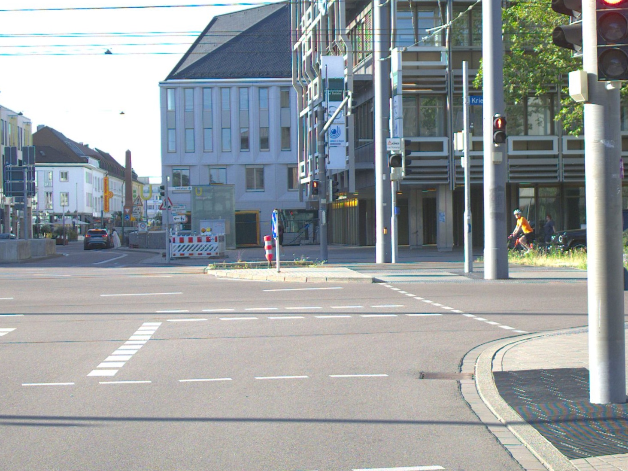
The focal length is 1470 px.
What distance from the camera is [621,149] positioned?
218ft

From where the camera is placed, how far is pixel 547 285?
27.5m

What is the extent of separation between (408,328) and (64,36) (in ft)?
55.7

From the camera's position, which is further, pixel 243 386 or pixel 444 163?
pixel 444 163

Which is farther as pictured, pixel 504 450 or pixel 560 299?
pixel 560 299

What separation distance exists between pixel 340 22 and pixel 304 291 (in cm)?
4925

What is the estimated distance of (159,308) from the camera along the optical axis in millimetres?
23148

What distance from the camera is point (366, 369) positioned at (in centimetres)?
1418

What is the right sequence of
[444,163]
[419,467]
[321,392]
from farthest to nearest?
[444,163] → [321,392] → [419,467]

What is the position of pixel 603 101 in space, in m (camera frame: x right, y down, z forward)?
(12.08, -5.52, 61.34)

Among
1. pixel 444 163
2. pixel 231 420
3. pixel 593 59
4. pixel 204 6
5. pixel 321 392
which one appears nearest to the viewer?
pixel 231 420

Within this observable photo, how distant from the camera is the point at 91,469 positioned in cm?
868

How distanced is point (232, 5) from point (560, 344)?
72.7 feet

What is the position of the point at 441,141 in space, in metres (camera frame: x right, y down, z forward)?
(5.78, -4.25, 66.70)

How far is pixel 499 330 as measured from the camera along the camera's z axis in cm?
1898

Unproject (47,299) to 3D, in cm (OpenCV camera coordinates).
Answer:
(-454, 109, 2500)

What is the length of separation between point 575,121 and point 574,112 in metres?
0.43

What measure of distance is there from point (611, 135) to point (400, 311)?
46.4m

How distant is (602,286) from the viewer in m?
27.6

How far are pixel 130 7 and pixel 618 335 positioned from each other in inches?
870

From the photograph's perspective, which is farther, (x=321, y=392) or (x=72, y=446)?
(x=321, y=392)

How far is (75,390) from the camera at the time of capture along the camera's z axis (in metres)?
12.5

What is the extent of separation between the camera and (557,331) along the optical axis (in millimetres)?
18985
